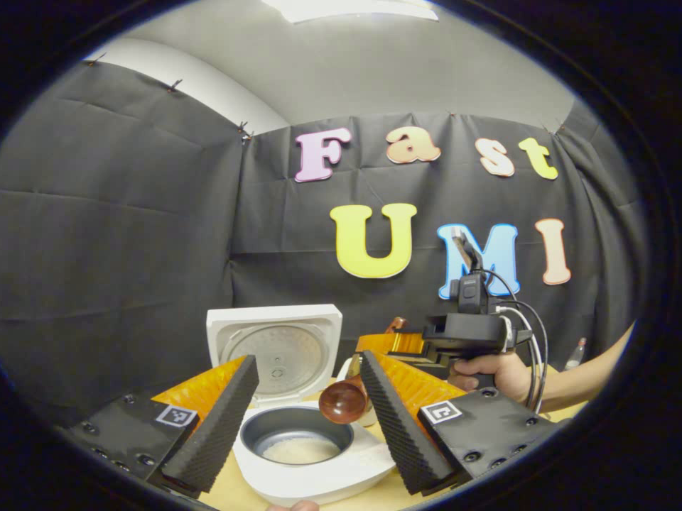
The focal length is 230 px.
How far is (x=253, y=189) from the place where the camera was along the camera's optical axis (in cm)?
110.8

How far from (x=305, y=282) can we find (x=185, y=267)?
21.03 inches

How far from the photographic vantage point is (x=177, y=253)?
2.443 feet

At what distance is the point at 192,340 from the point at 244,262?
495 mm

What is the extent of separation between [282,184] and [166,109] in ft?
2.54

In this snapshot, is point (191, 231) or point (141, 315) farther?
point (191, 231)

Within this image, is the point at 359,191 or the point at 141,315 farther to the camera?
the point at 359,191

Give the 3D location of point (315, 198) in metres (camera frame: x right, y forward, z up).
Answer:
(-0.115, 1.049, 0.311)

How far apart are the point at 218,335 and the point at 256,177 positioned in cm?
106.8

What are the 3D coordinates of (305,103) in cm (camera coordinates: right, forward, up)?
(-31.7, 206.8, 200.6)

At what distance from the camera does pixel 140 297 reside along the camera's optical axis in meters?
0.56

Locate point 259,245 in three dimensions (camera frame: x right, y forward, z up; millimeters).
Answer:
(-391, 1044, 58)

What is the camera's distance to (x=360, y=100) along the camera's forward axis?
1.97 metres

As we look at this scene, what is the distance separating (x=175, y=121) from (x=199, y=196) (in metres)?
0.47

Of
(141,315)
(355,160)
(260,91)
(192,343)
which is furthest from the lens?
(260,91)

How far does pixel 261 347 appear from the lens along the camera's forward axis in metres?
0.38

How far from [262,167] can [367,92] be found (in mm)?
1761

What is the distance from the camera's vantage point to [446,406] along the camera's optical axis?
6.8 cm

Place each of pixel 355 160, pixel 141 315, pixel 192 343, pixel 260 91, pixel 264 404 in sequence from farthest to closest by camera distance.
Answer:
pixel 260 91 > pixel 355 160 > pixel 192 343 > pixel 141 315 > pixel 264 404

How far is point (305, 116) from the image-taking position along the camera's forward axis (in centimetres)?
229.1

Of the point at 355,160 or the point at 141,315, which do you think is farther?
the point at 355,160

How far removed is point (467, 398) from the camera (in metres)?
0.07

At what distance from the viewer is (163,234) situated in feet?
2.25
